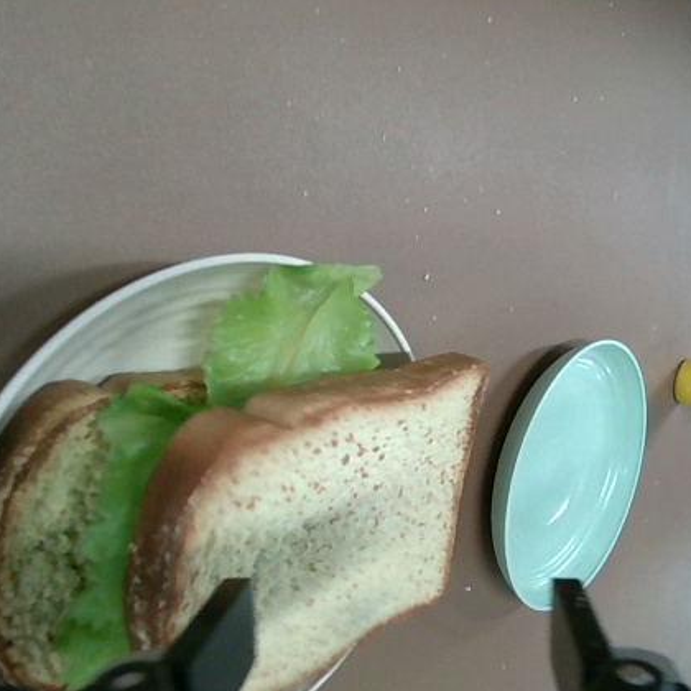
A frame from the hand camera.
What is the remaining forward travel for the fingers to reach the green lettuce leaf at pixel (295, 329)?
8.9 centimeters
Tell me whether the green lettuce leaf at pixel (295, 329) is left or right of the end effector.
left
